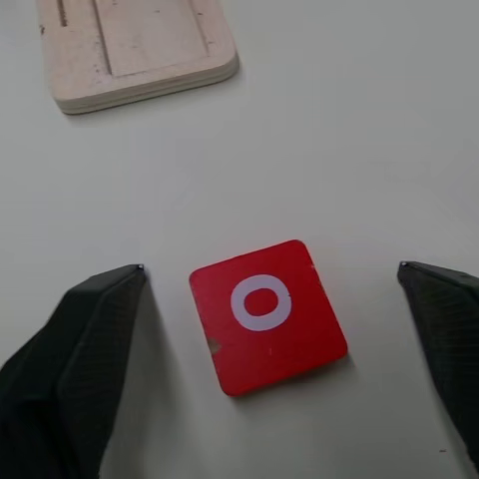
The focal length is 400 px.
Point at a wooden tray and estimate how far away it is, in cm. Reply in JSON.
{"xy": [114, 52], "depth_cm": 13.6}
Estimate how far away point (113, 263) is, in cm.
11.2
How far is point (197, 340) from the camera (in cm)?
10.5
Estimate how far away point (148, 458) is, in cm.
9.4
